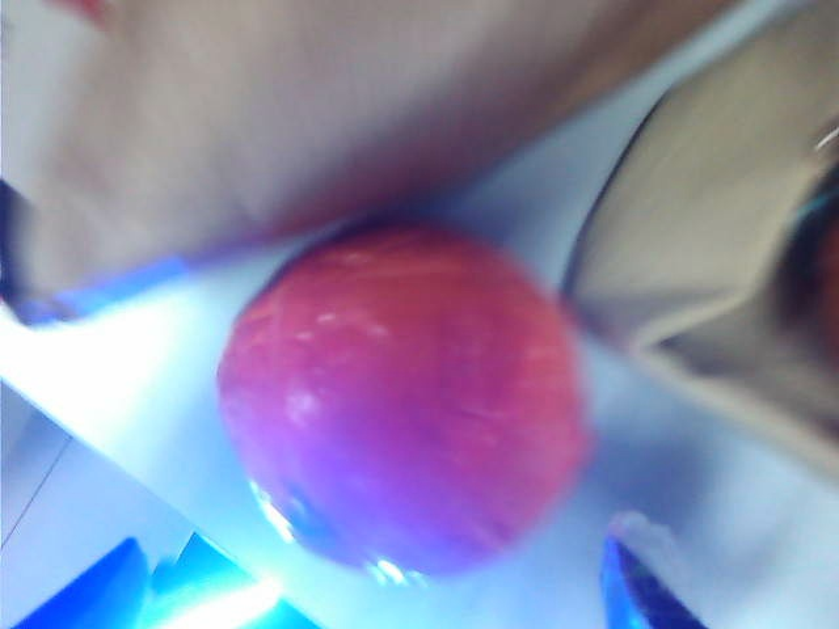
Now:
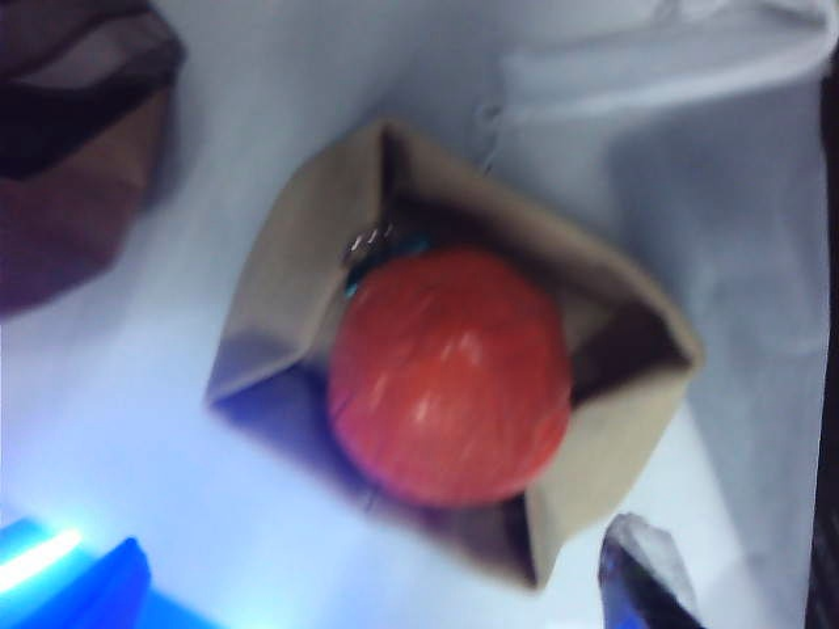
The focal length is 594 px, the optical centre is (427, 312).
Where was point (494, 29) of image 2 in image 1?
out of view
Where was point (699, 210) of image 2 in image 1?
out of view
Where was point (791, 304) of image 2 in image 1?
out of view
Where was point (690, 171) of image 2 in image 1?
out of view
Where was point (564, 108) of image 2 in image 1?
out of view
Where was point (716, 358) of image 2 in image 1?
out of view
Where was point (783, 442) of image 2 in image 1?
out of view
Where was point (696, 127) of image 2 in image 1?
out of view
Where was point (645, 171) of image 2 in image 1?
out of view
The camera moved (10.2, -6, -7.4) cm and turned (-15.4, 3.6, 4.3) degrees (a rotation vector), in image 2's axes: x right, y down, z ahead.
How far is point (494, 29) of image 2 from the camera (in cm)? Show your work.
In image 1: out of view, so can't triangulate
Depth by eye ≈ 20.5 cm
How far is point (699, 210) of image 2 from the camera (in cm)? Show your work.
In image 1: out of view, so can't triangulate
Depth by eye ≈ 20.5 cm
